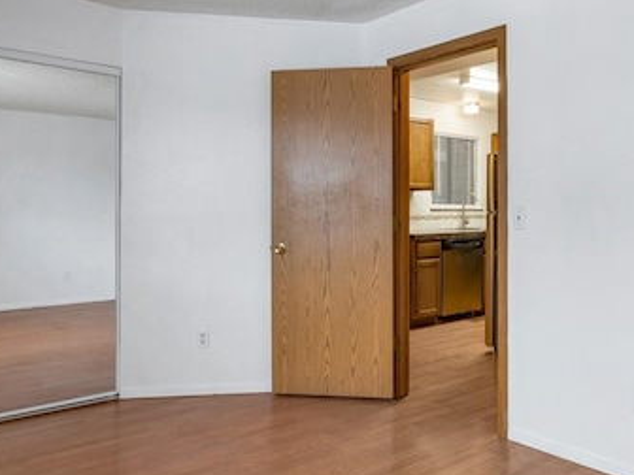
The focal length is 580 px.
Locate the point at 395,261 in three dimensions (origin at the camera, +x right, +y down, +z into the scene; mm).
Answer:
(515, 147, 3724)

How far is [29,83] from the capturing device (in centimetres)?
363

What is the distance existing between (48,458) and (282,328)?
145 centimetres

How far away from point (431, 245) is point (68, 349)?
336cm

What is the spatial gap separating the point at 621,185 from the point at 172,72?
2.86 m

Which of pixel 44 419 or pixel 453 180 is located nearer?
pixel 44 419

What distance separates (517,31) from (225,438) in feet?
8.60

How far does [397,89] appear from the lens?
12.2ft

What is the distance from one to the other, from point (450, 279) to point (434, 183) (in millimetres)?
1209

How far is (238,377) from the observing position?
399cm

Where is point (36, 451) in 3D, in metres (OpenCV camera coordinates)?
(-1.36, 1.05, 3.10)

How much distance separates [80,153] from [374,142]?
1.83 meters

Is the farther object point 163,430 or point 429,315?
point 429,315

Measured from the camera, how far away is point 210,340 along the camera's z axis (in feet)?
13.0

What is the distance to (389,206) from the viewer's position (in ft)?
12.1

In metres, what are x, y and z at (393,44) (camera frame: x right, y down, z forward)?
(0.51, -1.28, 3.74)

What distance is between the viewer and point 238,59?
156 inches

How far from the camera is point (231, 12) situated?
3.86 m

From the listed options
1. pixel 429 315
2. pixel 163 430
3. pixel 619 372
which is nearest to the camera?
pixel 619 372

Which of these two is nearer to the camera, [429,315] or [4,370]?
[4,370]

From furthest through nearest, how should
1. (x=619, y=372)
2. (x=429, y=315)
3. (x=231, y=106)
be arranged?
(x=429, y=315), (x=231, y=106), (x=619, y=372)

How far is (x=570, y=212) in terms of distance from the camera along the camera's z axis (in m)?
2.68

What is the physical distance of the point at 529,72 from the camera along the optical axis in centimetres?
284
